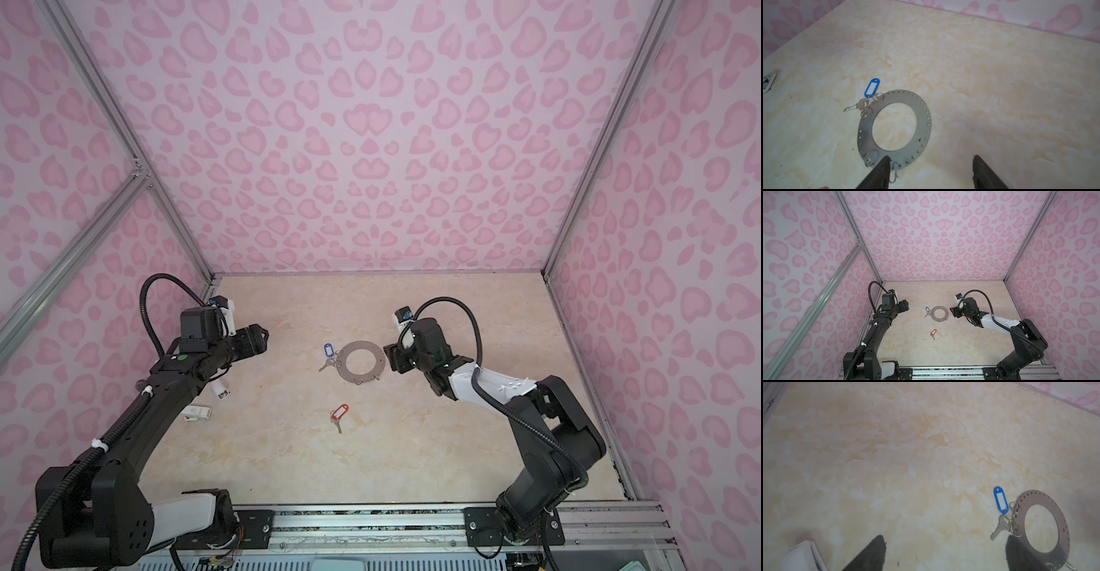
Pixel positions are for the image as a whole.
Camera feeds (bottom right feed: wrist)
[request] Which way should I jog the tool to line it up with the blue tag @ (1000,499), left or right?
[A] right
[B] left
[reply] A
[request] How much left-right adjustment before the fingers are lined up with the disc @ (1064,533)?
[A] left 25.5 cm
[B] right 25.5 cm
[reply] B
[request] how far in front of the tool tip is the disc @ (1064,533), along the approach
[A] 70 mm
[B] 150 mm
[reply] B
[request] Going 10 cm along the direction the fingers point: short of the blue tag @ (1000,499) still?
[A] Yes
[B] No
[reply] A
